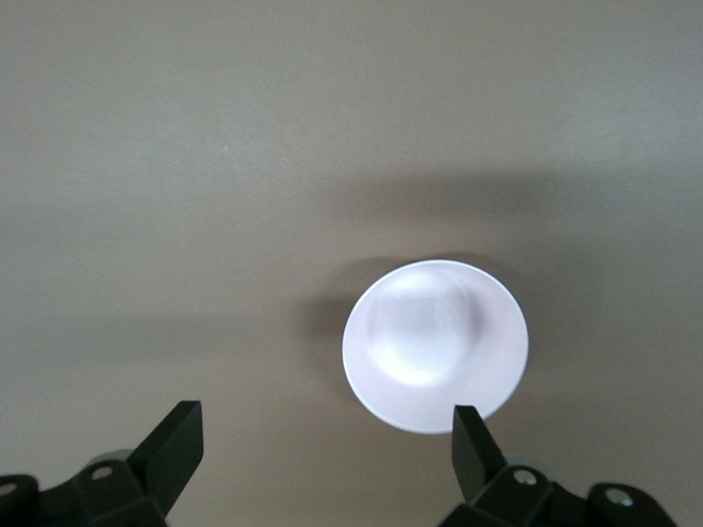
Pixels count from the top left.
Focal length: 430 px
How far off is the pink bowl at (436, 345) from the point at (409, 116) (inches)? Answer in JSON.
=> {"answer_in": 6.4}
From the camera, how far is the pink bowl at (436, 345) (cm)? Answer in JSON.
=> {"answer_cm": 31.4}
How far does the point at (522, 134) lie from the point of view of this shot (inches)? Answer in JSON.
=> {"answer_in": 11.2}
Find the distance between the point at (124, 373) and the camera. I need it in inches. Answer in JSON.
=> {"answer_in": 12.6}
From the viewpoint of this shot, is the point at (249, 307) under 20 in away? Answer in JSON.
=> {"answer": true}
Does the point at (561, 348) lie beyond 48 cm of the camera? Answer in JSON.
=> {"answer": false}
